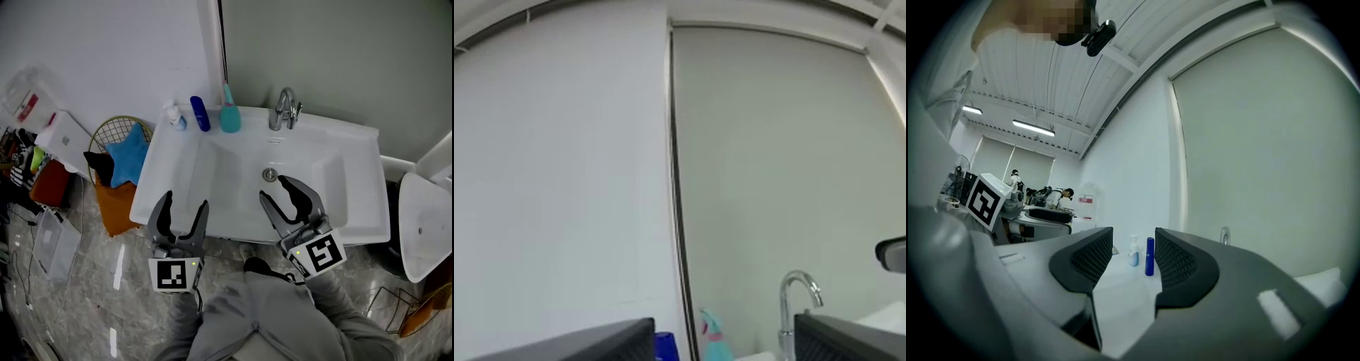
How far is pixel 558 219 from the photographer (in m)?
0.59

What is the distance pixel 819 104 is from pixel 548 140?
1.25 meters

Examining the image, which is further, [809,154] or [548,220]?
[809,154]

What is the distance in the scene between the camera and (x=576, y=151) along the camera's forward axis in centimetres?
68.8

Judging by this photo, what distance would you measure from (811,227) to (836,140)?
1.627 feet

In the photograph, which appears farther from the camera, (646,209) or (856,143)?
(856,143)

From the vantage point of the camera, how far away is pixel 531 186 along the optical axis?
648 mm

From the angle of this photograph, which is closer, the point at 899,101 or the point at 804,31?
the point at 899,101

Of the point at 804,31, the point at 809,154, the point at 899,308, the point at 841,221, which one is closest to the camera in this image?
the point at 899,308

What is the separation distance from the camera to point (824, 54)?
1.19 meters

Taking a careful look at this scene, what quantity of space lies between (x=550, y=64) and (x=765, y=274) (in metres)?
1.31

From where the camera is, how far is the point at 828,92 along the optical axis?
1.01m

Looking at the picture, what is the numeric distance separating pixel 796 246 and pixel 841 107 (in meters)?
0.87

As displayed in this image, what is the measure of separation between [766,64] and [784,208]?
2.843 feet

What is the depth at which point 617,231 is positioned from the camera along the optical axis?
0.56 m

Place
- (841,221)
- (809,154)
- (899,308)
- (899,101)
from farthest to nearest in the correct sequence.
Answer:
(899,101), (809,154), (841,221), (899,308)

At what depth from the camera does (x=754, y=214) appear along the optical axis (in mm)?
733

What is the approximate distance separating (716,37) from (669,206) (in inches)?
47.55

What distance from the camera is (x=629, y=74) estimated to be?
2.740ft

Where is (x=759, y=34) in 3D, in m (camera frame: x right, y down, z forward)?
(0.490, -1.017, 1.262)

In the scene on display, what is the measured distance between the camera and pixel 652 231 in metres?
0.55

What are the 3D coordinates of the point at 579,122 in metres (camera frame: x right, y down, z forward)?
(-0.357, -0.210, 0.743)

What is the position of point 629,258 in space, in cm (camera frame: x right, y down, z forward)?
(-13.6, 19.7, 52.8)
